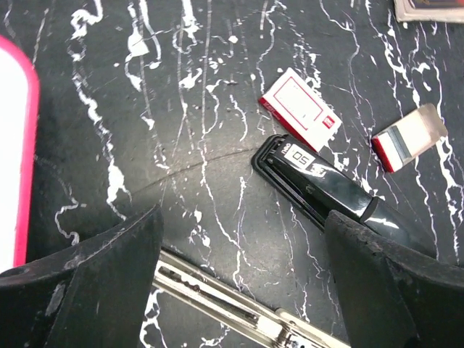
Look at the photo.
More than 3 centimetres wide: is that true of the red-and-white box at pixel [298, 108]? (Y/N)
Answer: Y
Report the depth value at the red-and-white box at pixel [298, 108]. Measure in cm. Roughly is fine. Write numbers in words.
Answer: twenty-seven centimetres
From the image, estimate how long the red-and-white box at pixel [298, 108] really is. Measure in cm. Roughly is fine. Write numbers in words.
Answer: seven centimetres
